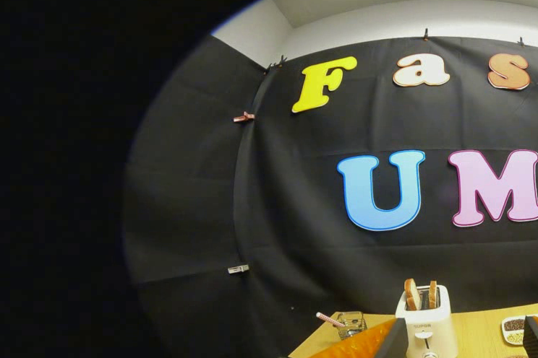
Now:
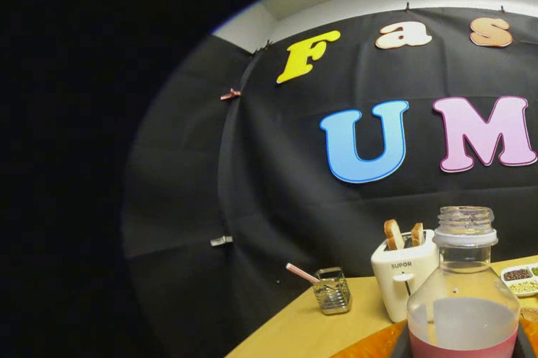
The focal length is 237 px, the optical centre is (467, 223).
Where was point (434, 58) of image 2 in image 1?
[451, 101]
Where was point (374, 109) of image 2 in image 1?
[392, 157]
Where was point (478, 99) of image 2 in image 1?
[491, 153]
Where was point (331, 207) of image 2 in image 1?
[348, 251]
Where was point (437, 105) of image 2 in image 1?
[452, 157]
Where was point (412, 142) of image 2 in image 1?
[427, 195]
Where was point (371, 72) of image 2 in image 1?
[388, 113]
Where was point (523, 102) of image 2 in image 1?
[535, 155]
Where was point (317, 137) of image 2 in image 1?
[334, 180]
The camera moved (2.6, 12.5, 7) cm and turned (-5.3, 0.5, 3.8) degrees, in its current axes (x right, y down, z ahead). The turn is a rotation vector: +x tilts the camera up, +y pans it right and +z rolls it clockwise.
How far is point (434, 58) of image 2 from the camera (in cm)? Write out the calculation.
Same point in image 1: (451, 101)
Lens distortion: too large to triangulate
Depth by eye ≈ 66.2 cm
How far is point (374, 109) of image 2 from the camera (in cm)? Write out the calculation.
Same point in image 1: (392, 157)
Lens distortion: too large to triangulate
Depth by eye ≈ 65.2 cm
